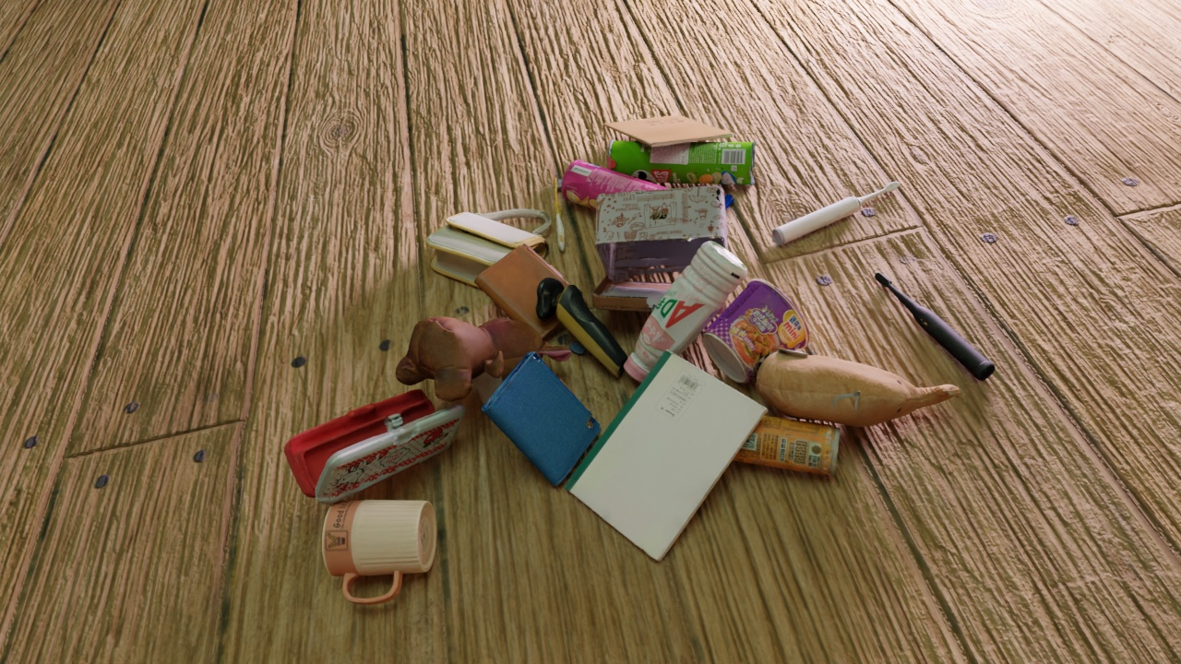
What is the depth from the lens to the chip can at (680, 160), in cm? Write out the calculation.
Edges: (606, 162), (753, 163)
Physical size parallel to the image plane ≈ 23.7 cm
Size in the image = √((753 − 606)² + (163 − 162)²) = 147 px
Focal length ≈ 850 px
Depth = focal length × physical size ÷ size in the image = 850 × 23.7 ÷ 147 = 137.0 cm
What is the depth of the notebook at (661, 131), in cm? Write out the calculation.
Edges: (606, 124), (732, 133)
Physical size parallel to the image plane ≈ 21.3 cm
Size in the image = √((732 − 606)² + (133 − 124)²) = 126 px
Depth = focal length × physical size ÷ size in the image = 850 × 21.3 ÷ 126 = 143.7 cm
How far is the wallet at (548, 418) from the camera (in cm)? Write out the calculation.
Edges: (505, 377), (581, 458)
Physical size parallel to the image plane ≈ 13.3 cm
Size in the image = √((581 − 505)² + (458 − 377)²) = 111 px
Depth = focal length × physical size ÷ size in the image = 850 × 13.3 ÷ 111 = 101.8 cm
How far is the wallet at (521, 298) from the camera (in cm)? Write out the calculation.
Edges: (487, 267), (555, 330)
Physical size parallel to the image plane ≈ 13.2 cm
Size in the image = √((555 − 487)² + (330 − 267)²) = 93 px
Depth = focal length × physical size ÷ size in the image = 850 × 13.2 ÷ 93 = 120.6 cm
